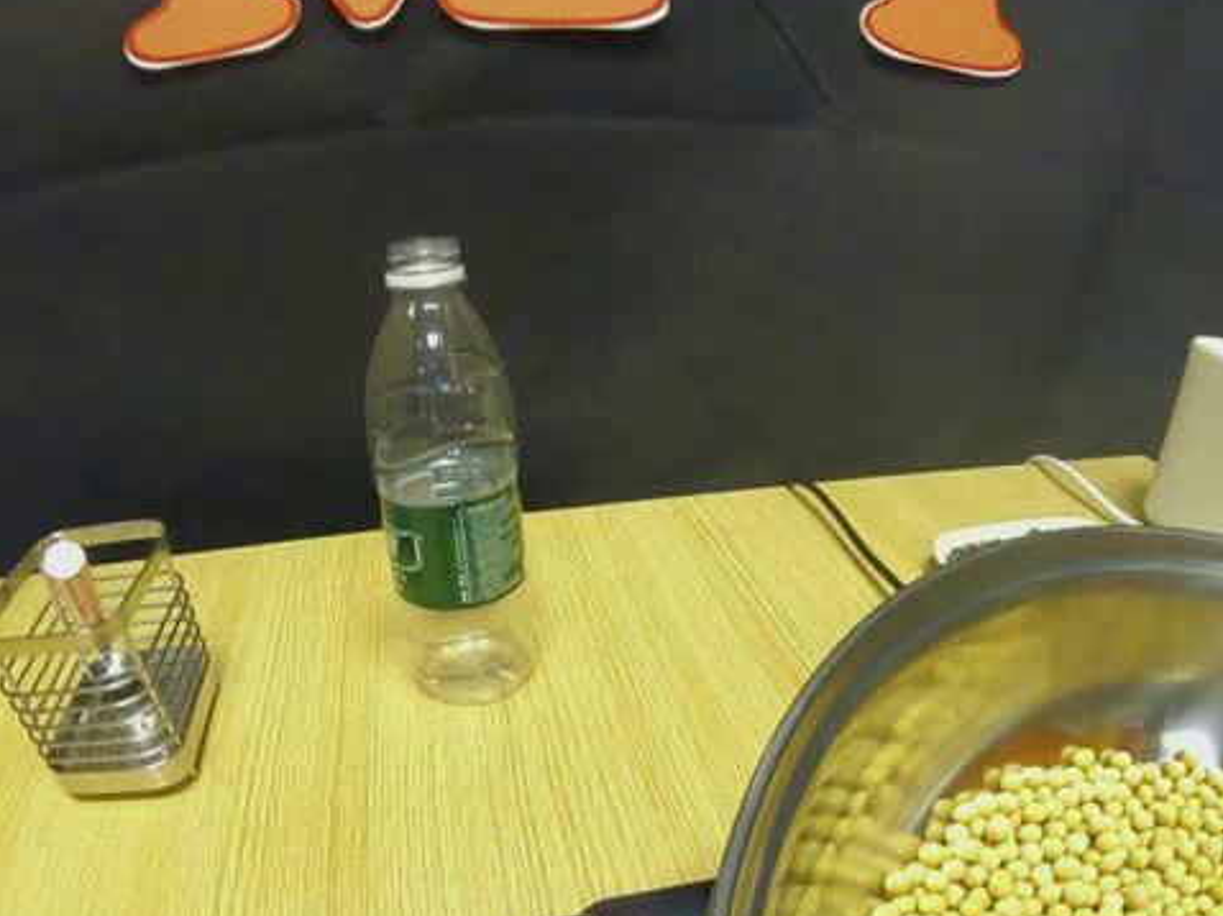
Prompt: Before I pick it up, is the plastic bottle at [436, 385] wider than 1.3 inches? (Y/N)
Response: Y.

